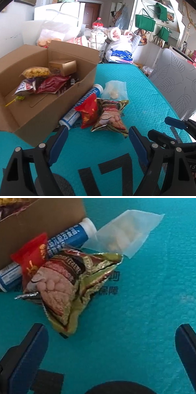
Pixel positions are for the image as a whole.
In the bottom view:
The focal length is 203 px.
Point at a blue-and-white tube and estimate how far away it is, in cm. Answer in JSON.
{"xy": [63, 239], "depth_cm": 24.9}
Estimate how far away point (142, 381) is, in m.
0.150
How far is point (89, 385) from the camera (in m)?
0.154
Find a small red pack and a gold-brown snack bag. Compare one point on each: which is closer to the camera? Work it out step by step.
Small red pack: pixel (32, 257), depth ≈ 20.8 cm
Gold-brown snack bag: pixel (67, 280), depth ≈ 18.3 cm
Depths: 18.3 < 20.8
Closer to the camera: gold-brown snack bag
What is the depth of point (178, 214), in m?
0.285
